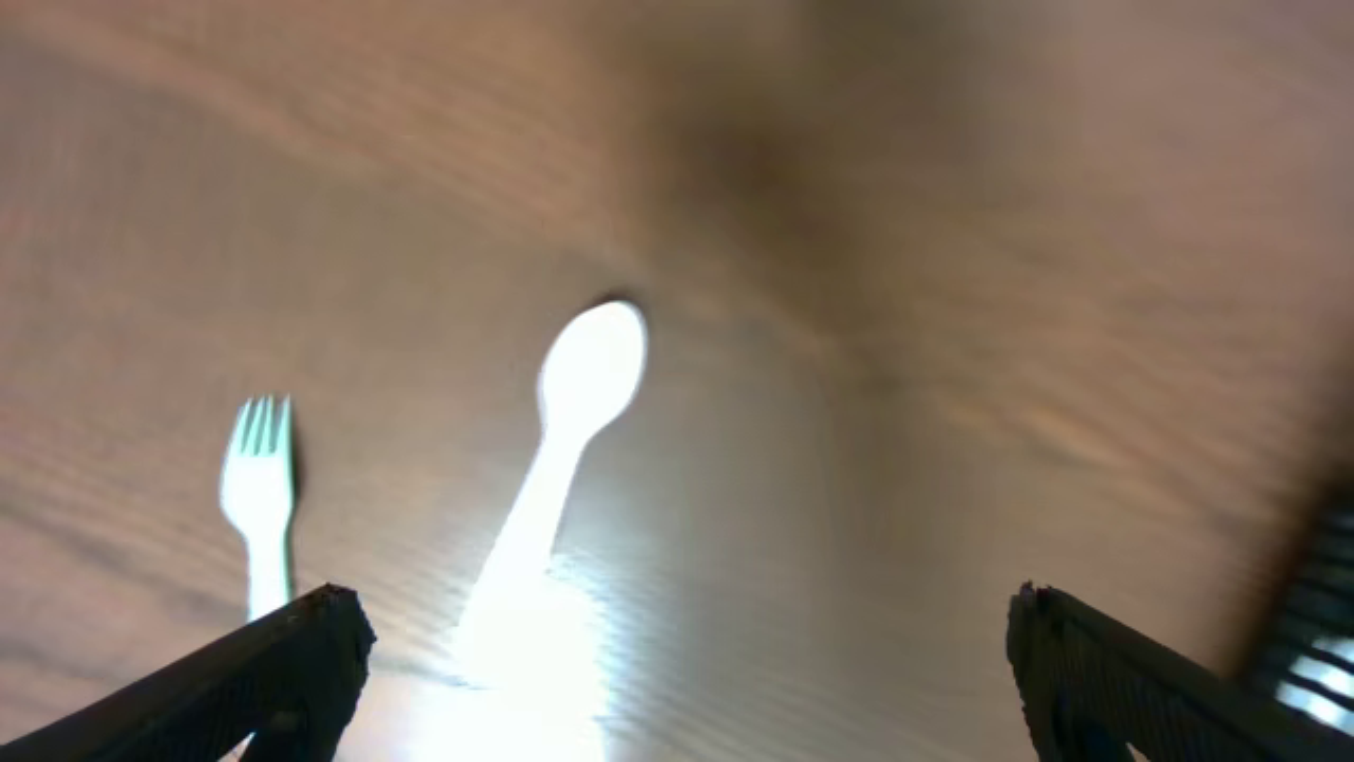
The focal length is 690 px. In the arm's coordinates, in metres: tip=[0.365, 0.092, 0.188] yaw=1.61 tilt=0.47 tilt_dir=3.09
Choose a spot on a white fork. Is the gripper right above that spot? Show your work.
White fork: pixel (257, 468)
Going straight down, the gripper lands at: (660, 466)
Offset right in the image ≈ -0.163 m
Offset up in the image ≈ -0.001 m
Image right, in the arm's axes = (cos(yaw), sin(yaw)) = (cos(1.61), sin(1.61)) = (-0.039, 0.999)
Image up, in the arm's axes = (-sin(yaw), cos(yaw)) = (-0.999, -0.039)
Move = offset right · image right + offset up · image up = -0.163 · (-0.039, 0.999) + (-0.001) · (-0.999, -0.039) = (0.007, -0.163) m
Target = tip + move = (0.365, 0.092) + (0.007, -0.163) = (0.372, -0.071) m
Length of the move = √(0.007² + (-0.163)²) = 0.163 m
Lined up (within 0.02 m)? 0.163 ≥ 0.02, so no
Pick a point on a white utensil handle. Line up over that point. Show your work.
White utensil handle: pixel (269, 591)
Going straight down, the gripper lands at: (660, 466)
Offset right in the image ≈ -0.162 m
Offset up in the image ≈ -0.053 m
Image right, in the arm's axes = (cos(yaw), sin(yaw)) = (cos(1.61), sin(1.61)) = (-0.039, 0.999)
Image up, in the arm's axes = (-sin(yaw), cos(yaw)) = (-0.999, -0.039)
Move = offset right · image right + offset up · image up = -0.162 · (-0.039, 0.999) + (-0.053) · (-0.999, -0.039) = (0.059, -0.160) m
Target = tip + move = (0.365, 0.092) + (0.059, -0.160) = (0.424, -0.068) m
Length of the move = √(0.059² + (-0.160)²) = 0.171 m
Lined up already (within 0.02 m)? 0.171 ≥ 0.02, so no
